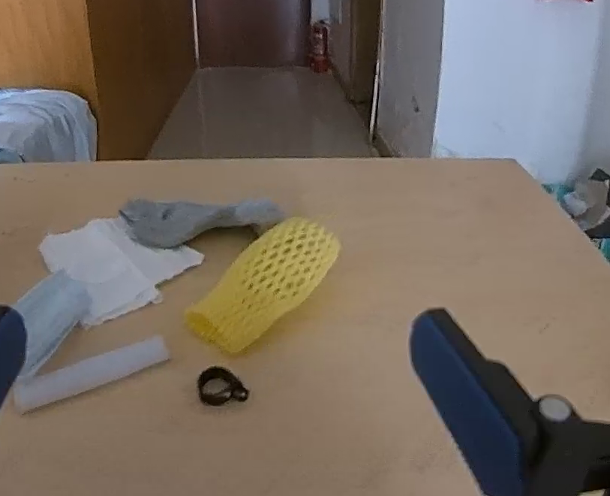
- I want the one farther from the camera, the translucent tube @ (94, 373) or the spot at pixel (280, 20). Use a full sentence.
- When the translucent tube @ (94, 373) and the spot at pixel (280, 20) are compared by camera distance, the farther is the spot at pixel (280, 20).
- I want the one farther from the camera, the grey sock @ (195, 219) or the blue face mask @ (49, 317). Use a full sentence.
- When the grey sock @ (195, 219) and the blue face mask @ (49, 317) are compared by camera distance, the farther is the grey sock.
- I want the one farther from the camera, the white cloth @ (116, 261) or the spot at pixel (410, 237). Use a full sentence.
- When the white cloth @ (116, 261) and the spot at pixel (410, 237) are compared by camera distance, the farther is the spot at pixel (410, 237).
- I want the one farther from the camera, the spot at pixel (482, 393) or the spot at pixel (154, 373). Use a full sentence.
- When the spot at pixel (482, 393) and the spot at pixel (154, 373) are compared by camera distance, the farther is the spot at pixel (154, 373).
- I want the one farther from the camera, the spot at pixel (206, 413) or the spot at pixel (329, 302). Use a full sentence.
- When the spot at pixel (206, 413) and the spot at pixel (329, 302) are compared by camera distance, the farther is the spot at pixel (329, 302).
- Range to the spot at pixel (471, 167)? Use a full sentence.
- The spot at pixel (471, 167) has a depth from the camera of 0.547m.
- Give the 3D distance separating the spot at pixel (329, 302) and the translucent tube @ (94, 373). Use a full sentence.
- The direct distance between the spot at pixel (329, 302) and the translucent tube @ (94, 373) works out to 0.176m.
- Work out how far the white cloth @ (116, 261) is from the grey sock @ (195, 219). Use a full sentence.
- The straight-line distance between the white cloth @ (116, 261) and the grey sock @ (195, 219) is 0.085m.
